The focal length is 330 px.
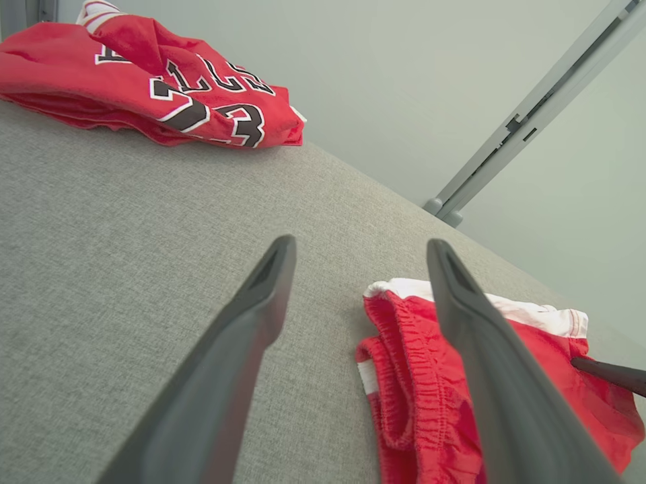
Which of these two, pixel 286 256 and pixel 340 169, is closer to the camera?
pixel 286 256

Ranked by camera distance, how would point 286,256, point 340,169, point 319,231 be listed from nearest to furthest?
point 286,256 < point 319,231 < point 340,169

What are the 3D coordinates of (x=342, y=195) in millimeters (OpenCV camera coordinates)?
(23, -52, 363)

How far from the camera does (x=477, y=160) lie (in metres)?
0.75

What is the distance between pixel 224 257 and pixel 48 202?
109 mm

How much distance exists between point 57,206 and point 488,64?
73.4 cm

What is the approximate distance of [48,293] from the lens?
17.8 cm

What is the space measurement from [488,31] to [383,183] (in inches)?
15.38

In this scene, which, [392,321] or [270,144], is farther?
[270,144]

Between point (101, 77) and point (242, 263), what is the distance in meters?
0.16

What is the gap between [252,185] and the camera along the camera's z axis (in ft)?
0.98

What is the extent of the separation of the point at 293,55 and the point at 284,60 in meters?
0.02

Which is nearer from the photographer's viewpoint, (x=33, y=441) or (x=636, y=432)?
(x=33, y=441)

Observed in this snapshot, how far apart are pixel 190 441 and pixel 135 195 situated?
224mm

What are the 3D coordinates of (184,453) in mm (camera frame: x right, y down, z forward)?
(-22, 34, 54)

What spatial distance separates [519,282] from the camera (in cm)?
43.8

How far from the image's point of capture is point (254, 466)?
0.551 ft

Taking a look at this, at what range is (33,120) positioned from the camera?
246 mm

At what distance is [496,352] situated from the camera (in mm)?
67

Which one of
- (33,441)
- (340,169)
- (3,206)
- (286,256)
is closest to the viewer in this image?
(286,256)

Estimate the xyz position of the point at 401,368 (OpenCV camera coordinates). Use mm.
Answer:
(48, 78, 201)

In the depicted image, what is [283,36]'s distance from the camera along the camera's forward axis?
2.223ft

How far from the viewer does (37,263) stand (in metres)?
0.18
